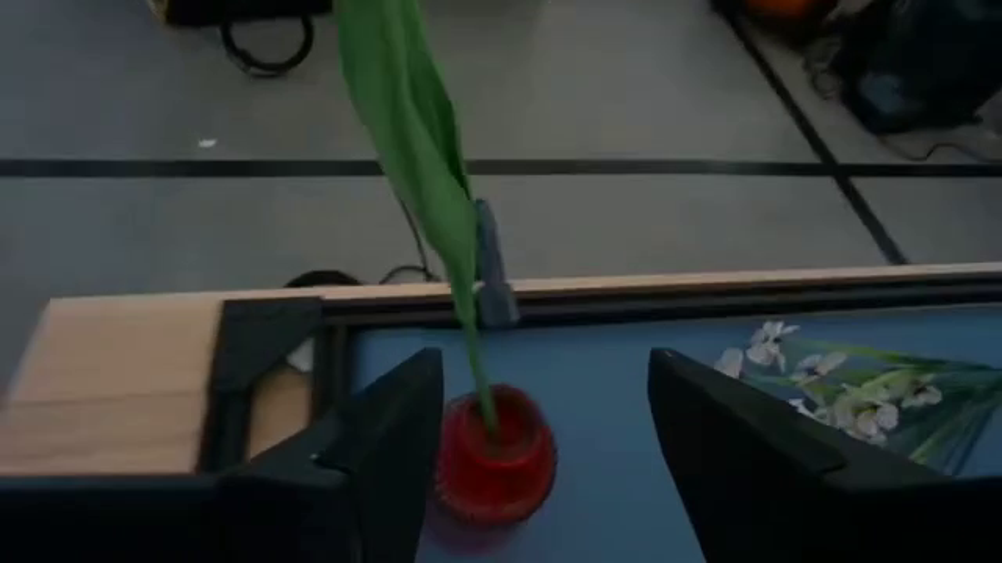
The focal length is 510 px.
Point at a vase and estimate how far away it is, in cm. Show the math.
Position in the image: (493, 459)
Edge pixels: (486, 524), (508, 387)
Size in pixels = sqrt((508 - 486)^2 + (524 - 387)^2) = 139 px
Physical size ≈ 5.6 cm
Distance from the camera = focal length * physical size / size in pixels = 510 * 5.6 / 139 = 20.5 cm
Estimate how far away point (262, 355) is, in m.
0.29
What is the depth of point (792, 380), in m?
0.35
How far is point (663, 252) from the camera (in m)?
1.64
